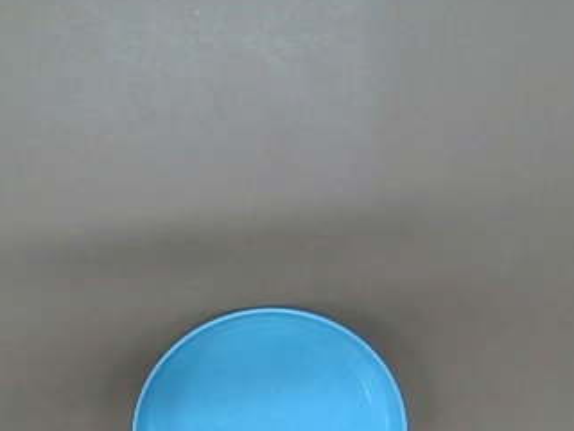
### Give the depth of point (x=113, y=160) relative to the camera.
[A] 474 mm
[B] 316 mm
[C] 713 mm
A

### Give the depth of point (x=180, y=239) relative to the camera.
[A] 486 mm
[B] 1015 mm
A

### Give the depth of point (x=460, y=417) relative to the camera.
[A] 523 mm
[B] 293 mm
A

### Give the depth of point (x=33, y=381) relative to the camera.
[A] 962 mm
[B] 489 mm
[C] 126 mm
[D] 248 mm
B

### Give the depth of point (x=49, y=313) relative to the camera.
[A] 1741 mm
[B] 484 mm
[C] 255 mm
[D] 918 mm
B

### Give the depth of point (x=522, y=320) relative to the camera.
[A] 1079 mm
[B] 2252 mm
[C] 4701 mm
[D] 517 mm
D

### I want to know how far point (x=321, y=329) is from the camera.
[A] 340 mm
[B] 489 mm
B

